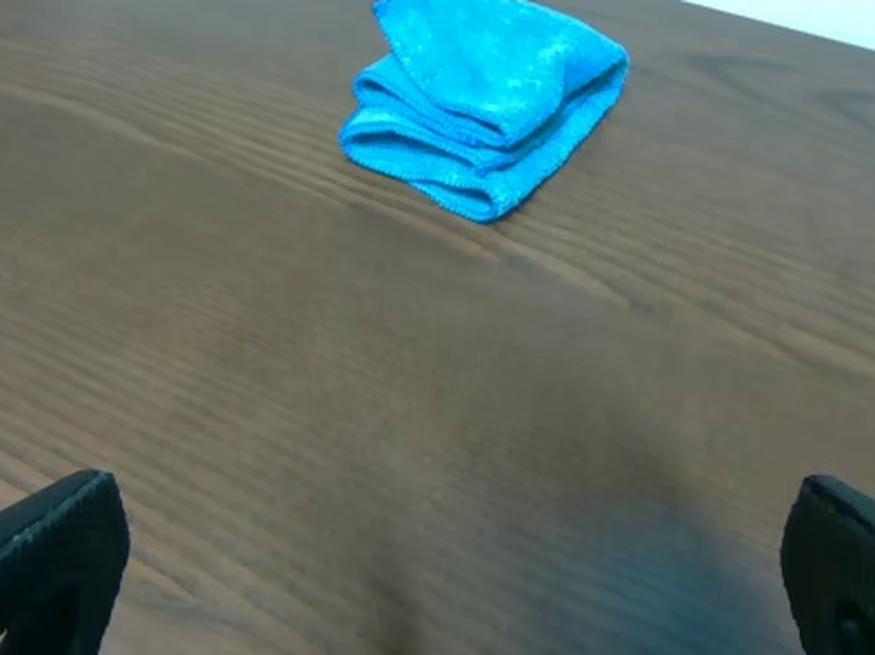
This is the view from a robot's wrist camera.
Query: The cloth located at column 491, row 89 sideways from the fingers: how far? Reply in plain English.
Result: In the left-right direction, the cloth located at column 491, row 89 is displaced from the claw by 22 mm right.
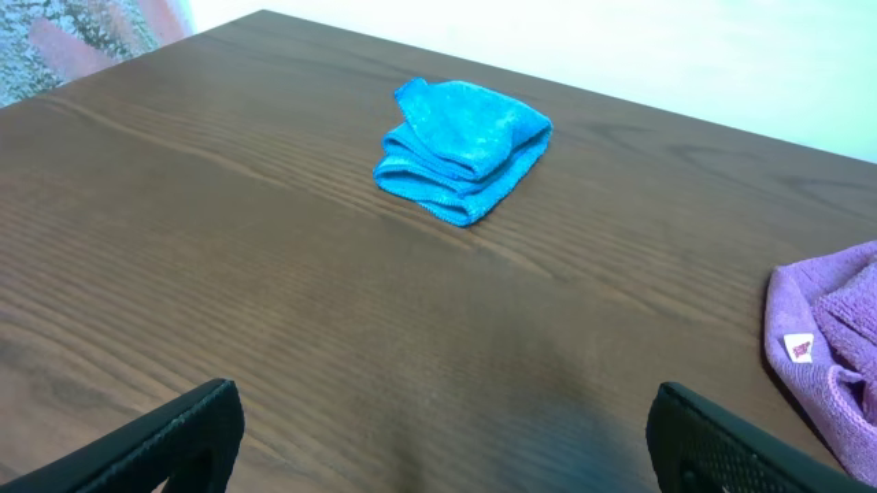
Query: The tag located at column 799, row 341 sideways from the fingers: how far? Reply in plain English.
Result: In the left-right direction, the tag located at column 799, row 341 is displaced from the claw by 235 mm right.
